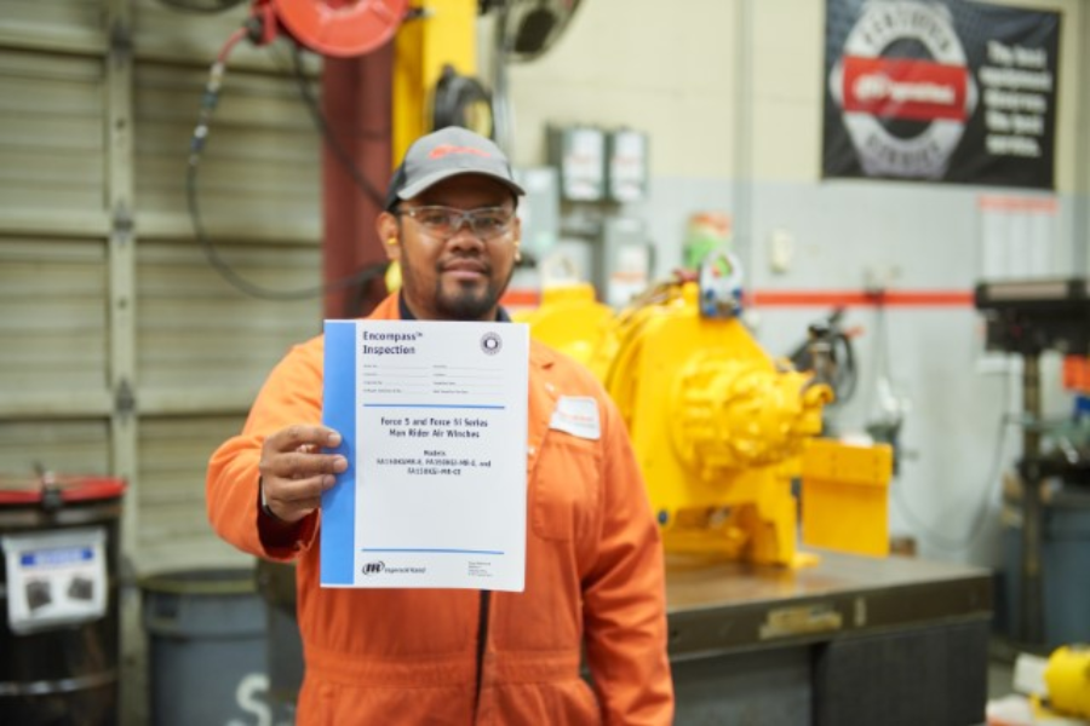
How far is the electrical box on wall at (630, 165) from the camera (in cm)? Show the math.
Endpoints: (627, 129), (627, 203)
Actual size ≈ 30.7 cm
Size in the image = 203 - 129 = 74 px
Focal length ≈ 1150 px
Distance = focal length * actual size / size in the image = 1150 * 30.7 / 74 = 477.1 cm
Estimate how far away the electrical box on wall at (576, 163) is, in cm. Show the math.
Endpoints: (576, 125), (576, 201)
Actual size ≈ 30.7 cm
Size in the image = 201 - 125 = 76 px
Distance = focal length * actual size / size in the image = 1150 * 30.7 / 76 = 464.5 cm
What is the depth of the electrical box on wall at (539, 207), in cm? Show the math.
Endpoints: (531, 167), (539, 259)
Actual size ≈ 36.3 cm
Size in the image = sqrt((539 - 531)^2 + (259 - 167)^2) = 92 px
Distance = focal length * actual size / size in the image = 1150 * 36.3 / 92 = 453.8 cm
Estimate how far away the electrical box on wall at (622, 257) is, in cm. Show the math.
Endpoints: (623, 217), (619, 308)
Actual size ≈ 37.5 cm
Size in the image = sqrt((623 - 619)^2 + (308 - 217)^2) = 91 px
Distance = focal length * actual size / size in the image = 1150 * 37.5 / 91 = 473.9 cm
